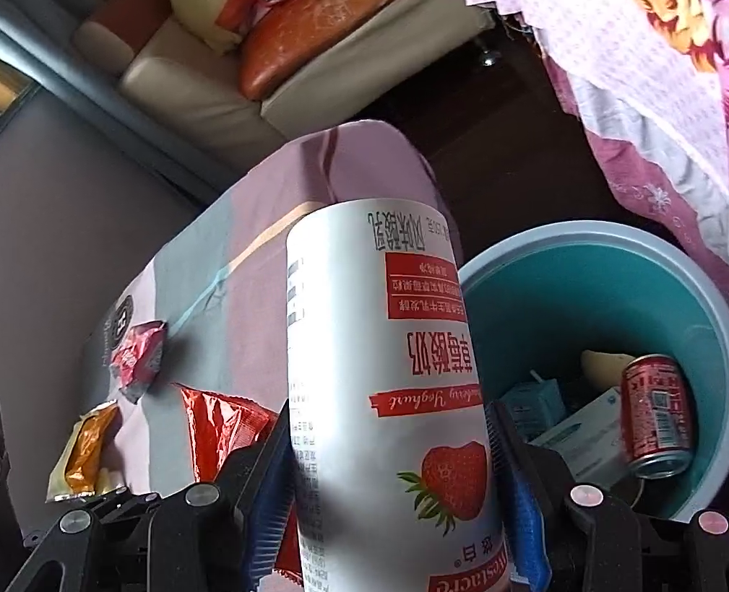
Question: Does the tall white strawberry yogurt cup seen at 392,414 fall at a range of less than 5 cm from the camera? Return a boolean.
Answer: false

Question: Depth estimate for point 273,97, please. (Unit: cm) Reply in plain English.
Answer: The estimated depth of point 273,97 from the camera is 104.5 cm.

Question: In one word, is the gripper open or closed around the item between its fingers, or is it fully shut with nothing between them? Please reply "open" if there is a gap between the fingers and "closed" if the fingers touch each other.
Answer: Open

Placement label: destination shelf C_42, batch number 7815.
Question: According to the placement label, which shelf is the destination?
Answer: Shelf C_42

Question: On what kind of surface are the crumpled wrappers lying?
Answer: A striped fabric surface

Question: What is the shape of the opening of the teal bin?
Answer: Round

Question: Camera-to-red drink can seen at 656,414 range, in cm? Reply in plain English.
Answer: The depth of the red drink can seen at 656,414 is 28.2 cm.

Question: what is distance of point 71,275 to the camera
(Unit: cm) Reply in plain English.
Answer: Seen from the camera, point 71,275 lies at a depth of 82.0 cm.

